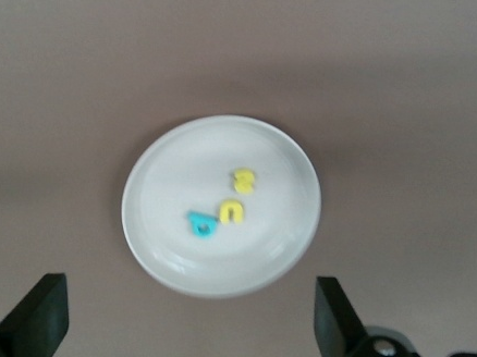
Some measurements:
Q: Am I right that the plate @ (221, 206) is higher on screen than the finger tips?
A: yes
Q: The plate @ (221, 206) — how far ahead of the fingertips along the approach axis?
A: approximately 0.266 m
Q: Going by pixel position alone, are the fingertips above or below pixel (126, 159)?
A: below
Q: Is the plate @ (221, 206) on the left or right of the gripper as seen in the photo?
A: right
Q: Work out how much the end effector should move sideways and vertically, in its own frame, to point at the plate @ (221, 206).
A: 0.012 m to the right / 0.047 m down
